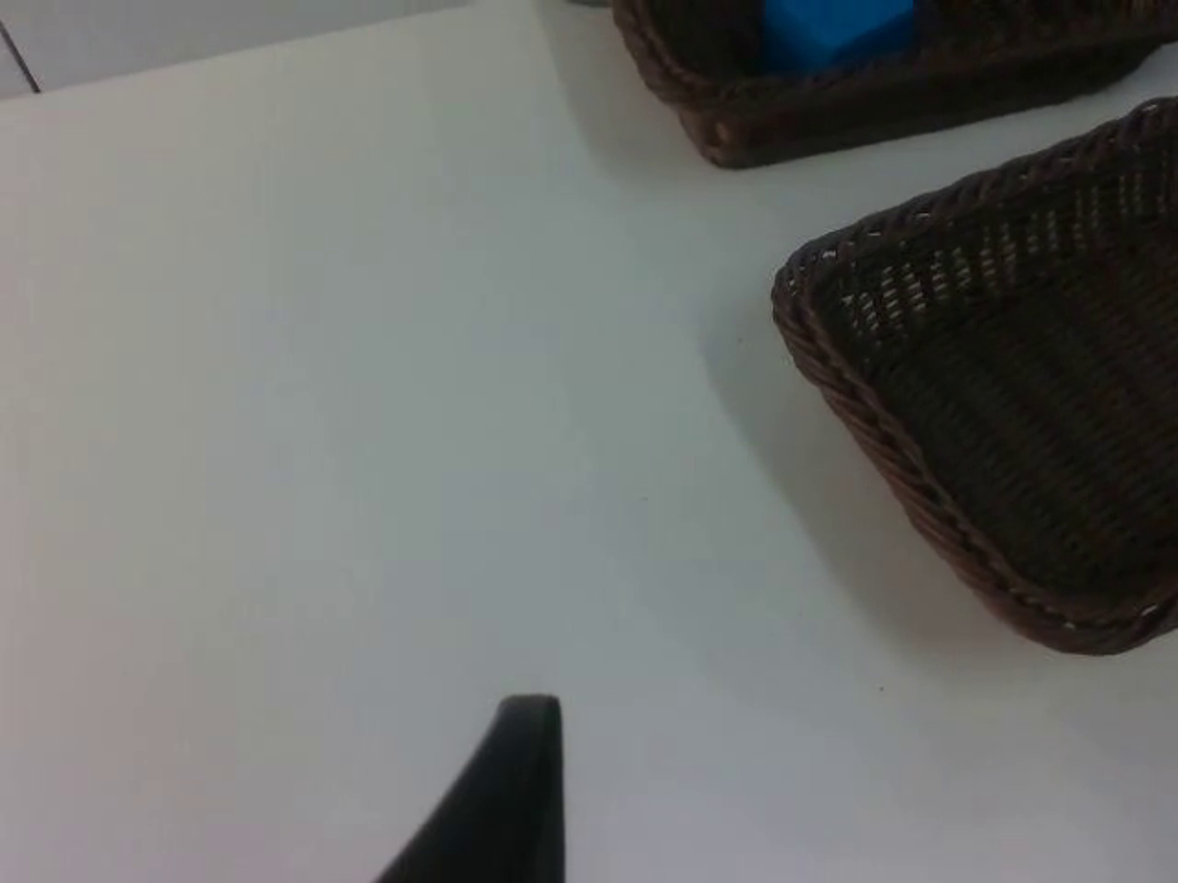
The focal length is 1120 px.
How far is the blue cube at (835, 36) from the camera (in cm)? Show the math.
Real size ≈ 7.0 cm
Opposite edges: (764, 36), (915, 36)
Size in the image = 915 - 764 = 151 px
Distance = focal length · real size / size in the image = 1120 · 7.0 / 151 = 51.9 cm
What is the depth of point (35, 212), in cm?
56.3
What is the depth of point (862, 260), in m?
0.459
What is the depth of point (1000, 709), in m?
0.418
